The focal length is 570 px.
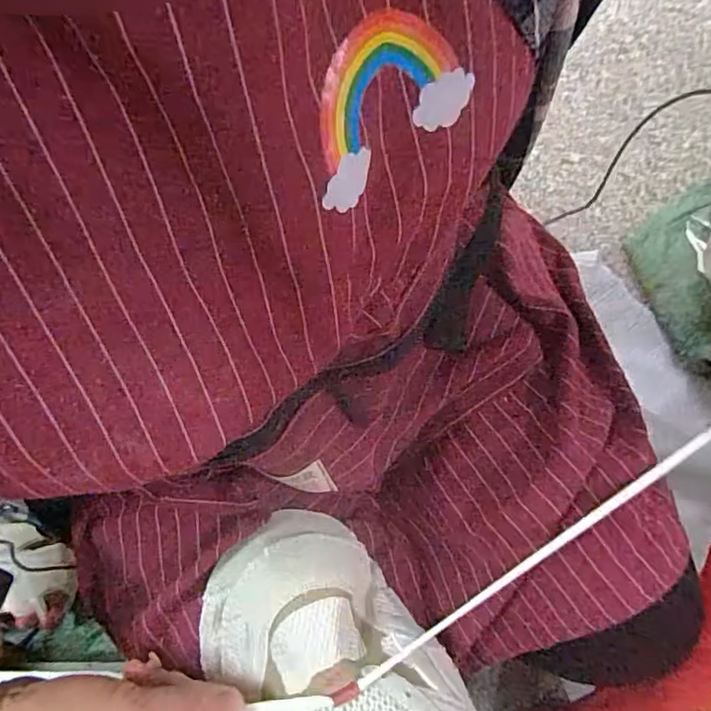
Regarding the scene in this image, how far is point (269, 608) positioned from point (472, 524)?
0.454 feet

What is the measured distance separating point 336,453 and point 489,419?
4.33 inches

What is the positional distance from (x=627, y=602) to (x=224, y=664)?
23.3 centimetres

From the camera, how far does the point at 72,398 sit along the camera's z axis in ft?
0.567

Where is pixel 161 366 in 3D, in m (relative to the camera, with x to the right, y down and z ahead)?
(-0.064, 0.004, 0.181)

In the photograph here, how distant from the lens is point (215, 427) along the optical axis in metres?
0.194

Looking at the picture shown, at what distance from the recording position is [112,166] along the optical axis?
0.519ft

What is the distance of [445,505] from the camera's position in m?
0.368

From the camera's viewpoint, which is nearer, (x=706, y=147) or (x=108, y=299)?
(x=108, y=299)

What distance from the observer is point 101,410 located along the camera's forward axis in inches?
7.01

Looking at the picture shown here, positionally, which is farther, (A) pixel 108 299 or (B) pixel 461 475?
(B) pixel 461 475

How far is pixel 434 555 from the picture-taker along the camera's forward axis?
1.236ft

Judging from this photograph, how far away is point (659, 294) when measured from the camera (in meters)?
0.966

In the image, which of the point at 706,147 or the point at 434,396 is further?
the point at 706,147

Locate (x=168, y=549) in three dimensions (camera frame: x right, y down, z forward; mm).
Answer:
(-112, 116, 320)

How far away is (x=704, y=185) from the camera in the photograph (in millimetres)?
1069

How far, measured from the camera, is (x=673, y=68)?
3.776ft

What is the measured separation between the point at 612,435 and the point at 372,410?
0.150m

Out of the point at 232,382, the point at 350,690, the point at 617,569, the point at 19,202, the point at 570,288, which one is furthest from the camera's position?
the point at 570,288

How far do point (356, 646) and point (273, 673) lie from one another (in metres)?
0.048

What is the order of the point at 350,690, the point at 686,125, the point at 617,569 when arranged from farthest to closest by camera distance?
the point at 686,125
the point at 617,569
the point at 350,690

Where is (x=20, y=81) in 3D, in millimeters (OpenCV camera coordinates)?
(-84, -67, 142)

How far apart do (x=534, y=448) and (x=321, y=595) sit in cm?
15.5
